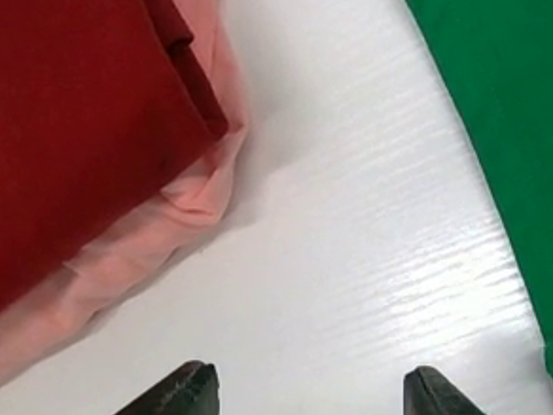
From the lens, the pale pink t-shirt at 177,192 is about 269 millimetres away.
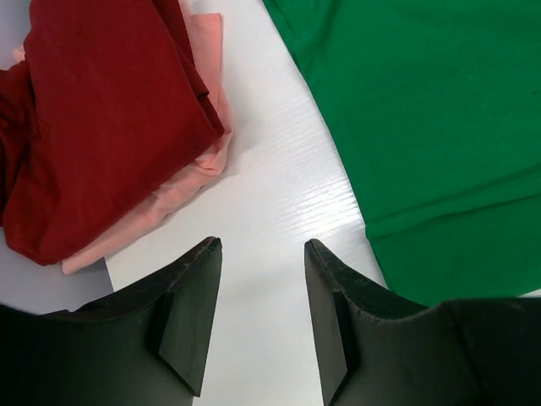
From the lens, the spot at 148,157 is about 245 millimetres away.
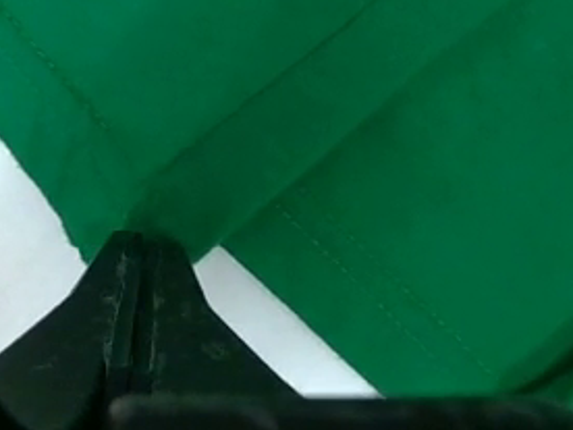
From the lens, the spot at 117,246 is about 132 millimetres away.
